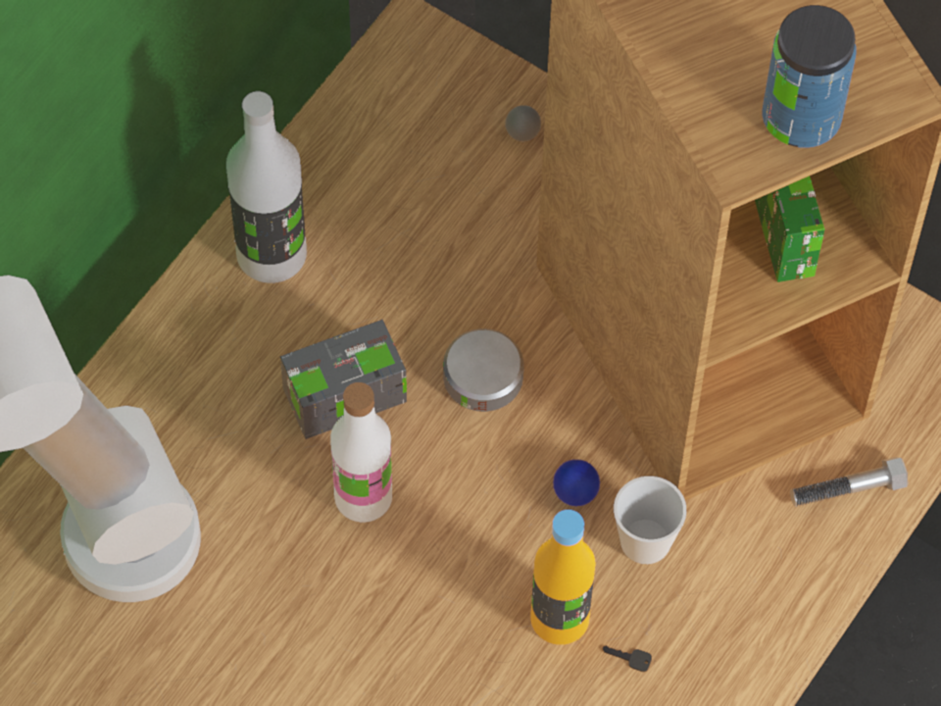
Need depth of point (702, 201) from the camera. Answer in a sentence. -> Its depth is about 2.78 metres.
Measured from the camera, is the jar @ (809, 76) farther than the ball @ (576, 482)? -> No.
What depth would a depth sensor at the camera report for point (396, 367)? Answer in a sentence. -> Its depth is about 3.27 metres.
From the camera, how far is point (546, 693)? Tell me briefly. -> 3.18 metres from the camera.
Does point (692, 133) lie farther from the camera than the key @ (632, 658)? -> No.
Point (578, 272) from point (109, 563), distance? Answer in a sentence. -> It comes to 0.57 metres.
Compute the depth of point (578, 272) in camera coordinates. Tell me briefly. -> Roughly 3.26 metres from the viewpoint.
